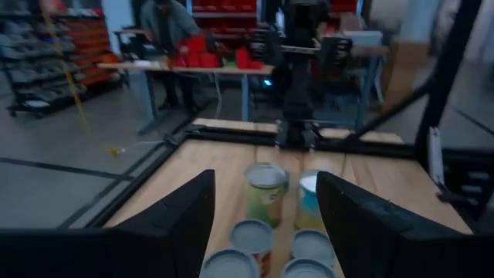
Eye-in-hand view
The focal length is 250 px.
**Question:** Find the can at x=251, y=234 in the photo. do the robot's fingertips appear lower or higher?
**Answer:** higher

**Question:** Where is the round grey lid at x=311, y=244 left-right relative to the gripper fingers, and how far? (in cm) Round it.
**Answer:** right: 8

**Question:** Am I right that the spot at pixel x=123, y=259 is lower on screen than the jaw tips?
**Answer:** yes

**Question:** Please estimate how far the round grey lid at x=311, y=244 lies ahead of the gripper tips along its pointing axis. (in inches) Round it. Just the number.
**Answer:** 7

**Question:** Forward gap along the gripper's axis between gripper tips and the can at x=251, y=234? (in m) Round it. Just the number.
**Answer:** 0.20

